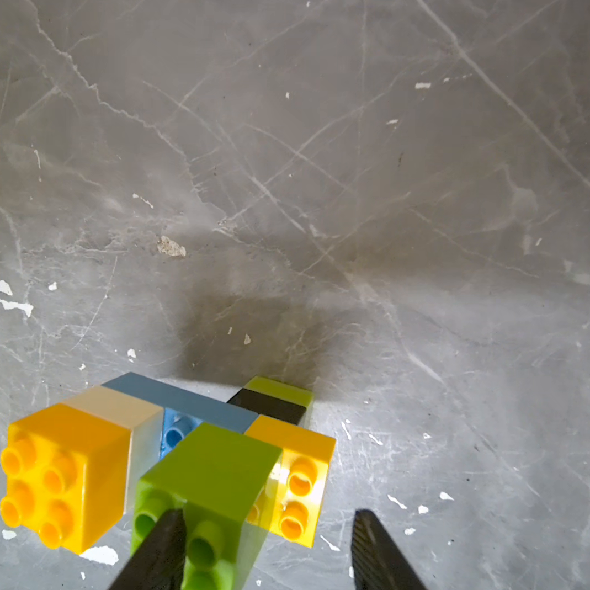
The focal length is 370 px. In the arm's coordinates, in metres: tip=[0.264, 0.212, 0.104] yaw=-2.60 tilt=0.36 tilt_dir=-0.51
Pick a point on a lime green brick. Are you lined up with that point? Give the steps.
Lime green brick: at (265, 386)
Going straight down, the gripper lands at: (276, 486)
Offset right in the picture: about -0.016 m
Offset up in the picture: about 0.006 m
Picture right, in the arm's axes = (cos(yaw), sin(yaw)) = (cos(-2.60), sin(-2.60)) = (-0.857, -0.516)
Picture up, in the arm's axes = (-sin(yaw), cos(yaw)) = (0.516, -0.857)
Move = offset right * picture right + offset up * picture up = -0.016 * (-0.857, -0.516) + 0.006 * (0.516, -0.857) = (0.017, 0.003) m
Goal = tip + move = (0.264, 0.212) + (0.017, 0.003) = (0.281, 0.215) m
Length of the move = sqrt(0.017^2 + 0.003^2) = 0.017 m
Lined up (within 0.02 m)? 0.017 < 0.02, so yes
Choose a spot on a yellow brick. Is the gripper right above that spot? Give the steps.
Yellow brick: at (302, 471)
Going straight down, the gripper lands at: (276, 486)
Offset right in the picture: about 0.007 m
Offset up in the picture: about 0.003 m
Picture right, in the arm's axes = (cos(yaw), sin(yaw)) = (cos(-2.60), sin(-2.60)) = (-0.857, -0.516)
Picture up, in the arm's axes = (-sin(yaw), cos(yaw)) = (0.516, -0.857)
Move = offset right * picture right + offset up * picture up = 0.007 * (-0.857, -0.516) + 0.003 * (0.516, -0.857) = (-0.004, -0.006) m
Goal = tip + move = (0.264, 0.212) + (-0.004, -0.006) = (0.260, 0.206) m
Length of the move = sqrt((-0.004)^2 + (-0.006)^2) = 0.007 m
Lined up (within 0.02 m)? 0.007 < 0.02, so yes
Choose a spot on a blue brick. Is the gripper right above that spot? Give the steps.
Blue brick: at (191, 409)
Going straight down, the gripper lands at: (276, 486)
Offset right in the picture: about -0.034 m
Offset up in the picture: about 0.013 m
Picture right, in the arm's axes = (cos(yaw), sin(yaw)) = (cos(-2.60), sin(-2.60)) = (-0.857, -0.516)
Picture up, in the arm's axes = (-sin(yaw), cos(yaw)) = (0.516, -0.857)
Move = offset right * picture right + offset up * picture up = -0.034 * (-0.857, -0.516) + 0.013 * (0.516, -0.857) = (0.036, 0.006) m
Goal = tip + move = (0.264, 0.212) + (0.036, 0.006) = (0.300, 0.218) m
Length of the move = sqrt(0.036^2 + 0.006^2) = 0.036 m
Lined up (within 0.02 m)? 0.036 >= 0.02, so no
